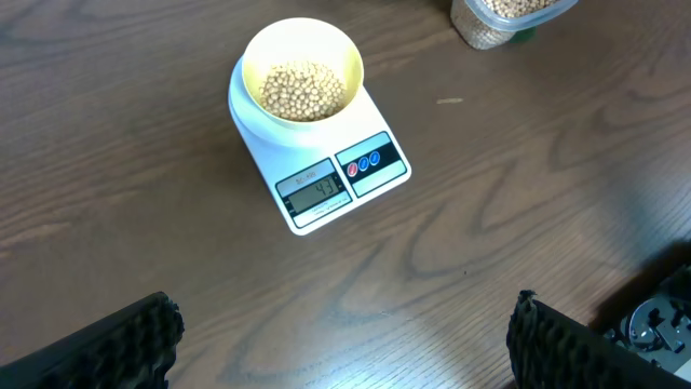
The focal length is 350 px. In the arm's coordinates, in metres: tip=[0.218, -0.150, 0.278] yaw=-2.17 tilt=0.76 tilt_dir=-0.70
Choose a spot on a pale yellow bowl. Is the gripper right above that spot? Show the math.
Pale yellow bowl: at (300, 38)
Where the gripper would land: (318, 307)
Offset right in the picture ≈ -0.031 m
Offset up in the picture ≈ 0.271 m
Picture right, in the arm's axes = (cos(yaw), sin(yaw)) = (cos(-2.17), sin(-2.17)) = (-0.564, -0.826)
Picture up, in the arm's axes = (-sin(yaw), cos(yaw)) = (0.826, -0.564)
Move = offset right * picture right + offset up * picture up = -0.031 * (-0.564, -0.826) + 0.271 * (0.826, -0.564) = (0.241, -0.127) m
Goal = tip + move = (0.218, -0.150) + (0.241, -0.127) = (0.459, -0.277) m
Length of the move = sqrt(0.241^2 + (-0.127)^2) = 0.272 m
Lined up (within 0.02 m)? 0.272 >= 0.02, so no
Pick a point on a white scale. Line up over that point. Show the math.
White scale: at (325, 177)
Where the gripper would land: (318, 307)
Offset right in the picture ≈ 0.002 m
Offset up in the picture ≈ 0.135 m
Picture right, in the arm's axes = (cos(yaw), sin(yaw)) = (cos(-2.17), sin(-2.17)) = (-0.564, -0.826)
Picture up, in the arm's axes = (-sin(yaw), cos(yaw)) = (0.826, -0.564)
Move = offset right * picture right + offset up * picture up = 0.002 * (-0.564, -0.826) + 0.135 * (0.826, -0.564) = (0.110, -0.078) m
Goal = tip + move = (0.218, -0.150) + (0.110, -0.078) = (0.328, -0.228) m
Length of the move = sqrt(0.110^2 + (-0.078)^2) = 0.135 m
Lined up before moving (within 0.02 m)? 0.135 >= 0.02, so no
